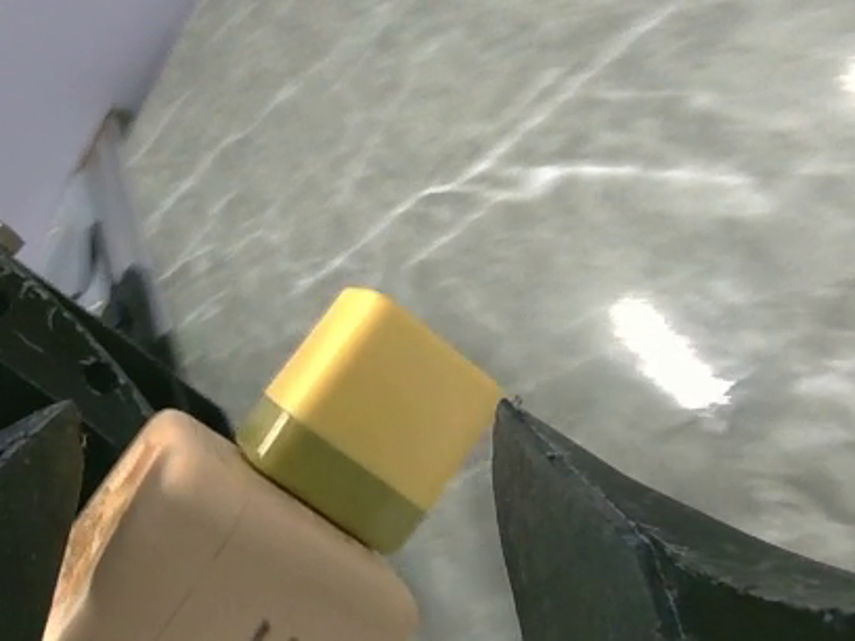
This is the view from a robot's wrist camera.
Is the yellow plug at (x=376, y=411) over to the right of my hand?
Yes
To reach the yellow plug, which vertical direction in the picture must the beige socket cube at (x=223, y=639) travel?
Up
Given that the yellow plug won't move, must the beige socket cube at (x=223, y=639) go left or right to reach it?
Right
